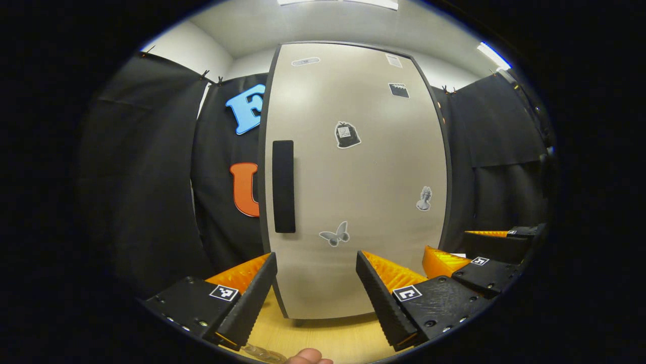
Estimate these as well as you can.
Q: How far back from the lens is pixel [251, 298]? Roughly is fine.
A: Roughly 7 centimetres
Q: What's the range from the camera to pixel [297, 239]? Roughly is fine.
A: Roughly 25 centimetres
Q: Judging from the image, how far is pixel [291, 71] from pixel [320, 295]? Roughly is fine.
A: Roughly 52 centimetres
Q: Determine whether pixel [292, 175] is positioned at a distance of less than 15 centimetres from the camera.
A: No
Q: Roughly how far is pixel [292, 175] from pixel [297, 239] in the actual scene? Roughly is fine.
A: Roughly 12 centimetres
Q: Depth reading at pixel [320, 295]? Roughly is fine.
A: Roughly 26 centimetres
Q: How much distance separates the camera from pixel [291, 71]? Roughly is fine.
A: Roughly 25 centimetres
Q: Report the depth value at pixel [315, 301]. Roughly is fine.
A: Roughly 26 centimetres
